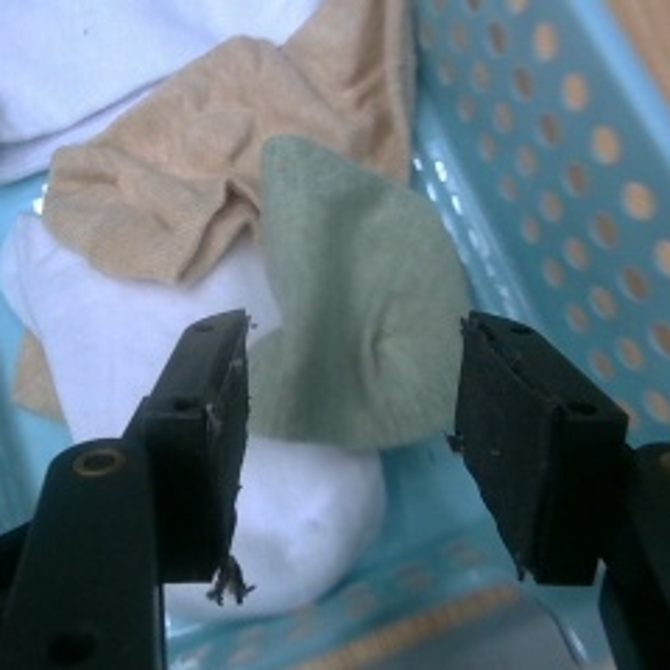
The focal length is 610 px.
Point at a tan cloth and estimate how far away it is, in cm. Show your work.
Location: (154, 188)
Endpoints: (56, 233), (412, 65)
Span in pixels = sqrt((412 - 56)^2 + (233 - 65)^2) = 394 px
Physical span: about 12.6 cm
Depth = focal length * physical span / span in pixels = 610 * 12.6 / 394 = 19.5 cm
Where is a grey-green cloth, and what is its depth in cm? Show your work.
Location: (355, 369)
Endpoints: (351, 444), (369, 171)
Span in pixels = sqrt((369 - 351)^2 + (444 - 171)^2) = 274 px
Physical span: about 7.5 cm
Depth = focal length * physical span / span in pixels = 610 * 7.5 / 274 = 16.7 cm
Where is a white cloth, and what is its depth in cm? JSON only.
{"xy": [15, 76], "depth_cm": 21.5}
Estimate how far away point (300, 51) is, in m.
0.213
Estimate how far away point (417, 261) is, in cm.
16.5
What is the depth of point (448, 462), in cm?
18.8
